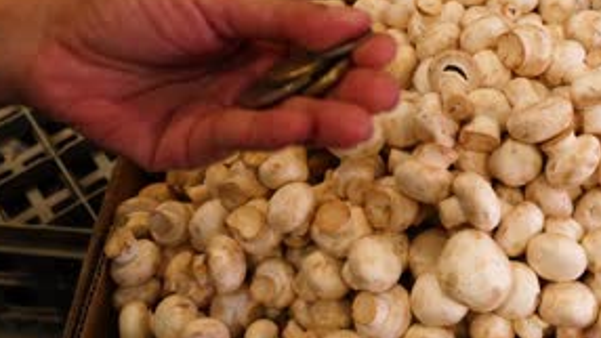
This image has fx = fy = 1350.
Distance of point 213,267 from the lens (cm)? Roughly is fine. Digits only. 72
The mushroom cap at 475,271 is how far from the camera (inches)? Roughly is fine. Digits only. 26
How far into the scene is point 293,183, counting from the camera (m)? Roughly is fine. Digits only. 0.73
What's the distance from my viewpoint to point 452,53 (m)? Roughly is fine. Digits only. 0.75
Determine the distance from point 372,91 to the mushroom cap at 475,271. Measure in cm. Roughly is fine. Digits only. 11
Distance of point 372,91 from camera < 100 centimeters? Yep.
